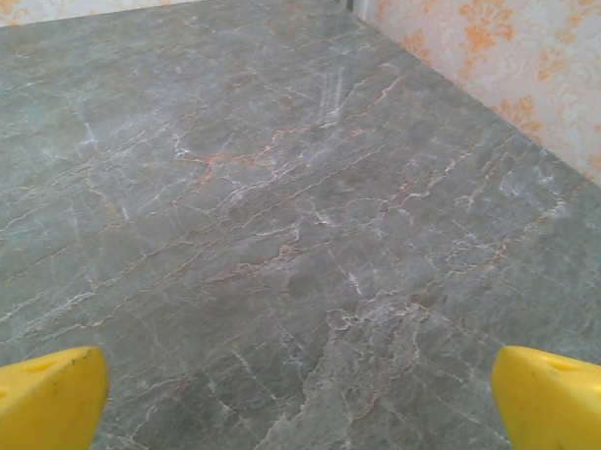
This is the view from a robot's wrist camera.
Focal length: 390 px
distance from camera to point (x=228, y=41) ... 34.3 cm
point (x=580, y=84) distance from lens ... 26.7 cm
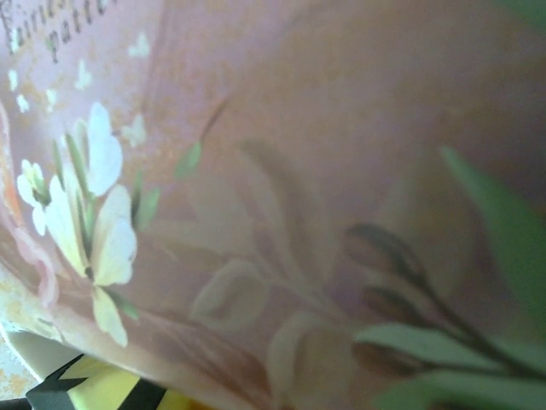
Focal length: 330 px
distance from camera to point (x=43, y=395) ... 10.3 cm
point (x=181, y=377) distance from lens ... 5.9 cm
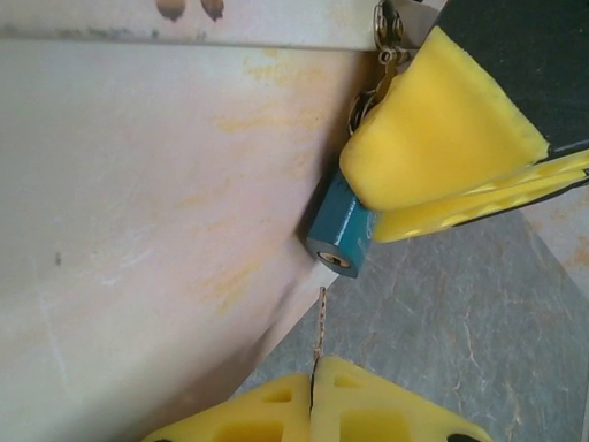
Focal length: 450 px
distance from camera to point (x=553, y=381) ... 45.3 cm
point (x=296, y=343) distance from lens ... 28.0 cm
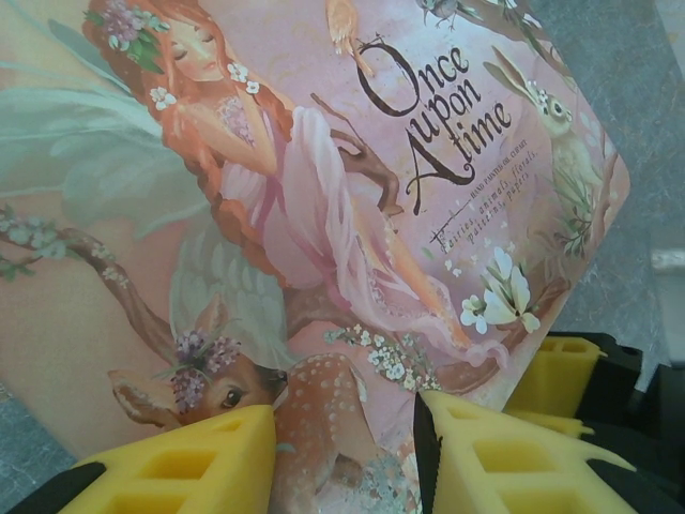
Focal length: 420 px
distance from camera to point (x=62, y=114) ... 9.9 cm
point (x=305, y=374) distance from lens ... 11.6 cm
